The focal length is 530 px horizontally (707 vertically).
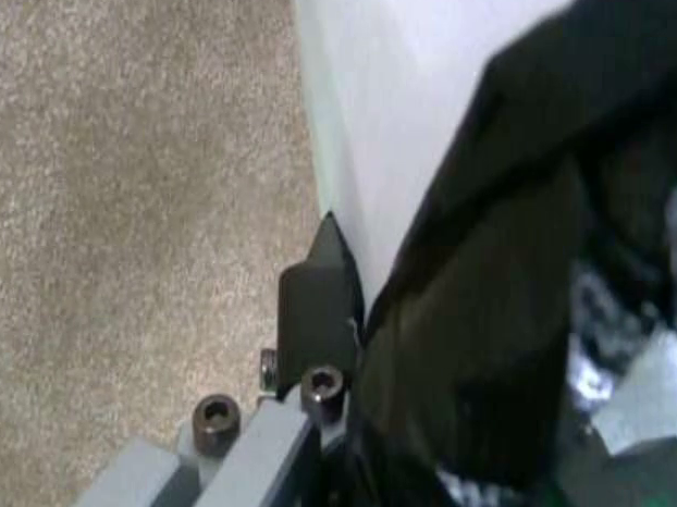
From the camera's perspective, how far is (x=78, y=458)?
0.965 ft

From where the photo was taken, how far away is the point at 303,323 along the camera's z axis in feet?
0.366

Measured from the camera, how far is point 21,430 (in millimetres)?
269

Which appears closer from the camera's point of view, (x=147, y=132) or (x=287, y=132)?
(x=147, y=132)

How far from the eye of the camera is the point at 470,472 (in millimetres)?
64

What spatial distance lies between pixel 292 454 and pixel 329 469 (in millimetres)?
14

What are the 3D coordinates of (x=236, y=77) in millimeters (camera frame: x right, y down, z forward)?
(-65, -83, 331)

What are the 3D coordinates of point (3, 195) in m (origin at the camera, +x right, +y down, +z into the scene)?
(-0.164, -0.021, 0.247)

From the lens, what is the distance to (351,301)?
11.6cm

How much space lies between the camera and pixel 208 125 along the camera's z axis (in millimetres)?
322

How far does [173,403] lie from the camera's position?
336 millimetres

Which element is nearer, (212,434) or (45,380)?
(212,434)

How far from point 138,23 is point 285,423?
0.821 feet

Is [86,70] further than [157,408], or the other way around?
[157,408]

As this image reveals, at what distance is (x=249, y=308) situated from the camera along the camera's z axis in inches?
14.61

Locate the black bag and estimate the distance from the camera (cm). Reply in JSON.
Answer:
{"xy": [476, 343], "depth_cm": 6.2}

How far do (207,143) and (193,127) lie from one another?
1.2 centimetres

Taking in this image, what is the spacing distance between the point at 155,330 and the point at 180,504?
0.256 metres
